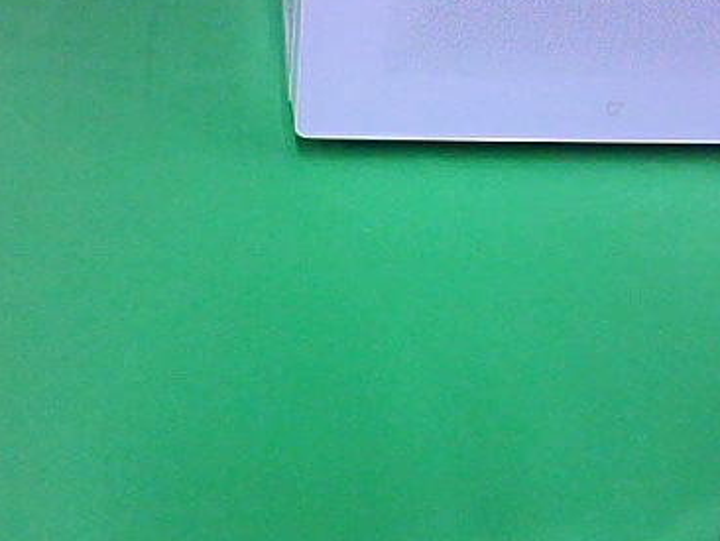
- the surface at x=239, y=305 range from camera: 45.7 cm
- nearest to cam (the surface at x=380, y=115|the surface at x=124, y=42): the surface at x=380, y=115
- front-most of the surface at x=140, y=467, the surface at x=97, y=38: the surface at x=140, y=467
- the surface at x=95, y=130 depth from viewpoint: 53.2 cm
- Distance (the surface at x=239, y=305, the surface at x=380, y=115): 13.0 cm
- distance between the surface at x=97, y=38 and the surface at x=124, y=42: 1.7 cm
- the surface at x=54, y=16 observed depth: 59.9 cm
